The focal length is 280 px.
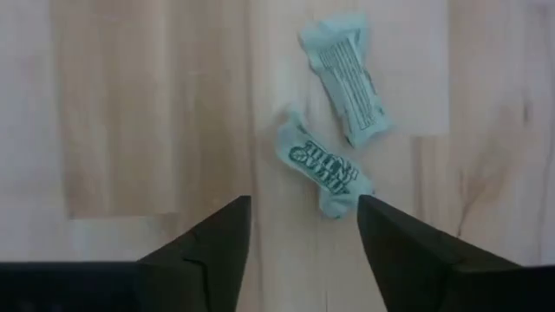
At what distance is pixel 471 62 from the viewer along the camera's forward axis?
15.2cm

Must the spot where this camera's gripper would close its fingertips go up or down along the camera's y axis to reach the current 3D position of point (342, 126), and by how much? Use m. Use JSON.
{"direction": "up", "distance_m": 0.035}

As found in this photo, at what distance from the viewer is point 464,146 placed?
15.6 centimetres

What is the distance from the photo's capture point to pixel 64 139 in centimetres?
12.1

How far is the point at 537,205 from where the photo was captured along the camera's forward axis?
16.9 cm

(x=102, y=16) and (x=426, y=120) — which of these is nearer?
(x=102, y=16)

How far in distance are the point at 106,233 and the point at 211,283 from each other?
9.0cm

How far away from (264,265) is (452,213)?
11.0cm

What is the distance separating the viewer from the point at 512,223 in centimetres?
16.6

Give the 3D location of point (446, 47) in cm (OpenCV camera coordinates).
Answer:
(9.0, -5.9, 14.9)

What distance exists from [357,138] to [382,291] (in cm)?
7.2

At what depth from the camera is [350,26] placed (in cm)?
13.4

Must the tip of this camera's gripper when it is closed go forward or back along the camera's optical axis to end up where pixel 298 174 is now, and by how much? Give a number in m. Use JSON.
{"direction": "forward", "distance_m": 0.031}

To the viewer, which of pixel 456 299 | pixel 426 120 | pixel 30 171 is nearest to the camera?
pixel 456 299

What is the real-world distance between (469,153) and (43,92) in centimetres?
21.2

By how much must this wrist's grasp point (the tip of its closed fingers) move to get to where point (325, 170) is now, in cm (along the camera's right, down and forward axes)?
(1.1, -1.3, 2.0)

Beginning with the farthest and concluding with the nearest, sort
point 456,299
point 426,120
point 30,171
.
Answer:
point 426,120 → point 30,171 → point 456,299

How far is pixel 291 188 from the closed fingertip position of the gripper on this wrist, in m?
0.03

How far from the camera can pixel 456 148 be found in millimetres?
155

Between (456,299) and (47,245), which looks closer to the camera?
(456,299)

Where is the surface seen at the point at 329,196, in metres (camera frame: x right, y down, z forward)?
(0.024, 0.018, 0.135)

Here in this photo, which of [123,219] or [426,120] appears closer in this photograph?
[123,219]

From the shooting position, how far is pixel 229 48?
130 mm

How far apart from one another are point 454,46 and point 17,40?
20.5cm

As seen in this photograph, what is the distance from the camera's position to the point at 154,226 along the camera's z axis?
13.0 cm

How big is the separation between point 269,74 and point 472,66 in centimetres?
11.2

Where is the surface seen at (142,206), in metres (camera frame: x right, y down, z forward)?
(-0.062, 0.022, 0.129)
